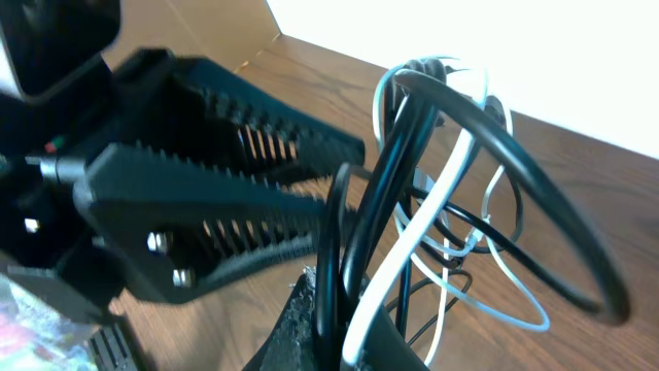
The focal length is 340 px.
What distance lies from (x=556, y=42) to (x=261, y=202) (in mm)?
512

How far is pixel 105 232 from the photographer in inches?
3.91

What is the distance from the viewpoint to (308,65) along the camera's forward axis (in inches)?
33.72

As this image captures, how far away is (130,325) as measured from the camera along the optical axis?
2.015 ft

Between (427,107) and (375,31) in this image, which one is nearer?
(427,107)

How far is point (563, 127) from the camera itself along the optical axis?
1.767ft

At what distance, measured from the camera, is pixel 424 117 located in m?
0.08

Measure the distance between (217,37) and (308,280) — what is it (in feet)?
3.05

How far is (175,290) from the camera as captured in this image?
124 millimetres

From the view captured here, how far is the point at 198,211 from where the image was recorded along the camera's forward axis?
0.10 m

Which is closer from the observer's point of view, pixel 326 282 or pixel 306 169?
pixel 326 282

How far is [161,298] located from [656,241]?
0.56 metres

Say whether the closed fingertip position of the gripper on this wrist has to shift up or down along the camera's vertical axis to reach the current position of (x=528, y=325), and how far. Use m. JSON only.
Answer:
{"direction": "down", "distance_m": 0.139}

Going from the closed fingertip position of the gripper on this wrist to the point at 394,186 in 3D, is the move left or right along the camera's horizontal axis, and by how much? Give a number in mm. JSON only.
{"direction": "right", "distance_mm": 17}

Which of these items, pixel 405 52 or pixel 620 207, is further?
pixel 405 52

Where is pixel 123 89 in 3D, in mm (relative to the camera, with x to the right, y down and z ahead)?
(-74, -34, 121)

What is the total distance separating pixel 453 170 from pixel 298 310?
1.87 inches

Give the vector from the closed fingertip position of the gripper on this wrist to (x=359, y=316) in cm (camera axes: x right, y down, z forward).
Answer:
(0.7, -0.8, -2.7)

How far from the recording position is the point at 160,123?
12.5 centimetres

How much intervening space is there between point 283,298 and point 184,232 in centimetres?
45.9

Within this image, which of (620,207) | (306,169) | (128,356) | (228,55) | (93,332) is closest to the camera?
(306,169)

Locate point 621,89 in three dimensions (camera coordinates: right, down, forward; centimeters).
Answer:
(38.6, -12.4, 43.3)

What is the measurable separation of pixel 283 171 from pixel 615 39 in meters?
0.47

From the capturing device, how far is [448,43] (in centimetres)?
57.8

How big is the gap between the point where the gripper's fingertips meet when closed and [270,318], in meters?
0.48

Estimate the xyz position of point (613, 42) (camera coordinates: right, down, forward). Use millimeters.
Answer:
(347, -170, 400)

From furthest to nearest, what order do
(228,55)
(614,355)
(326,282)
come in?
(228,55) > (614,355) > (326,282)
